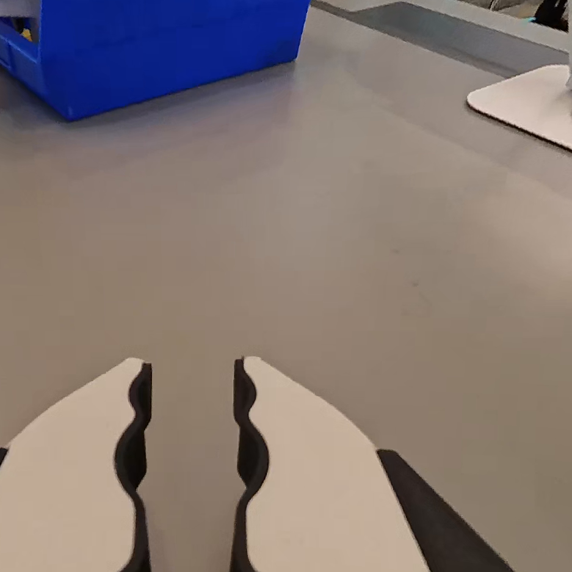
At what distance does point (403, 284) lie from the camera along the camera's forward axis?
319 mm

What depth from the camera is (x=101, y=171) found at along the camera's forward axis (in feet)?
1.26

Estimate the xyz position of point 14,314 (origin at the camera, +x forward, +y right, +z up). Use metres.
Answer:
(0.255, -0.151, -0.014)

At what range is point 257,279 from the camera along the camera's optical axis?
306 millimetres

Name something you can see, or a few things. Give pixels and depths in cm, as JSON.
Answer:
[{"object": "grey table", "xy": [370, 290], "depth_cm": 31.1}]

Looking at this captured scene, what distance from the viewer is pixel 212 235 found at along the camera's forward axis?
33.6 centimetres

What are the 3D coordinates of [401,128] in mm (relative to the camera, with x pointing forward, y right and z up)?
(487, 91, 125)

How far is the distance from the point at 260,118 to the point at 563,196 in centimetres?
24.3

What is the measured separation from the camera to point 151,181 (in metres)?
0.38

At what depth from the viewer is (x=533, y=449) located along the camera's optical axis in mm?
235

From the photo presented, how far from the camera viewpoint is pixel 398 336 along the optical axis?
28.2cm

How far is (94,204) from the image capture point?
0.35 m
